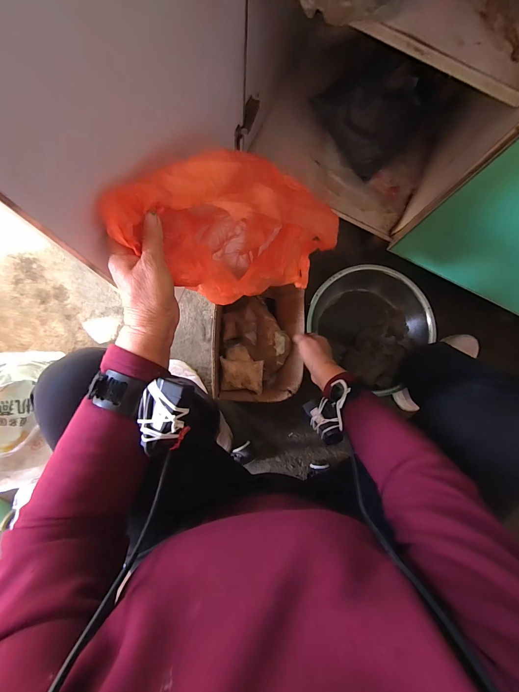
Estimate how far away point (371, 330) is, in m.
0.706
